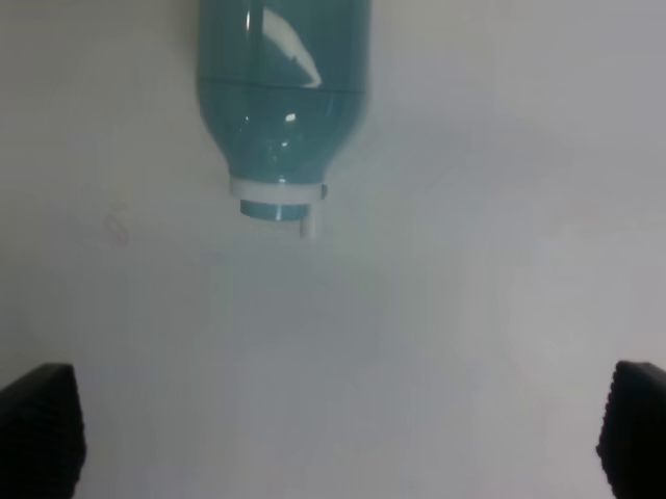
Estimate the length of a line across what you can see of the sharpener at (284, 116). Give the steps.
Real size ≈ 5.7 cm
Edge pixels: (201, 114), (359, 119)
Size in pixels = sqrt((359 - 201)^2 + (119 - 114)^2) = 158 px
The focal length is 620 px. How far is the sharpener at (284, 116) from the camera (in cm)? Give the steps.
Depth = focal length * real size / size in pixels = 620 * 5.7 / 158 = 22.4 cm
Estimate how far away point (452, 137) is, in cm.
29.7
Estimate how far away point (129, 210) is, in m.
0.31
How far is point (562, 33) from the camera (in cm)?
28.6
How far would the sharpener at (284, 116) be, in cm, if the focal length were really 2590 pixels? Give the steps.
Depth = focal length * real size / size in pixels = 2590 * 5.7 / 158 = 93.4 cm
